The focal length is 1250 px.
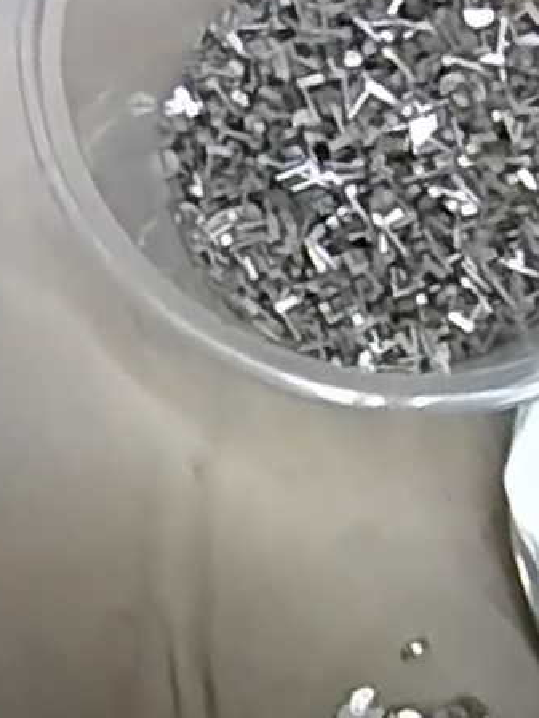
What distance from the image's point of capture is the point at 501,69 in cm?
27.8

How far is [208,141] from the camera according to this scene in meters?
0.286

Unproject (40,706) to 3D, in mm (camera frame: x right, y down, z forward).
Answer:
(-48, 73, 272)

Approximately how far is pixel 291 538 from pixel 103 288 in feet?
0.232

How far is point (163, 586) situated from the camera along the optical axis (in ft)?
0.888

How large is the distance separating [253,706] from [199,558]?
1.27 inches

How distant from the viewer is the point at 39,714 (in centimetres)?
27.2

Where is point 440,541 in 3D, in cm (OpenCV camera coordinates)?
(3.7, 3.9, 27.5)

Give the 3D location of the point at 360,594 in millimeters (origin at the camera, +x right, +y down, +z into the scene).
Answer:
(20, 50, 273)

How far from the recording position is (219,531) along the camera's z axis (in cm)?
27.4

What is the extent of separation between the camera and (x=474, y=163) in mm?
272

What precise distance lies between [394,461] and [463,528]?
21 mm

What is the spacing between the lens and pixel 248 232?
28.6 cm

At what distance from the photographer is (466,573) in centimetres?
27.3

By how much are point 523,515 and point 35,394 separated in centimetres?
11.2

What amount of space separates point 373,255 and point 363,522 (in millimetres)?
59

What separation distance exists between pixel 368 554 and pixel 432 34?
0.116 meters

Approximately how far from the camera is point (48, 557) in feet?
0.909
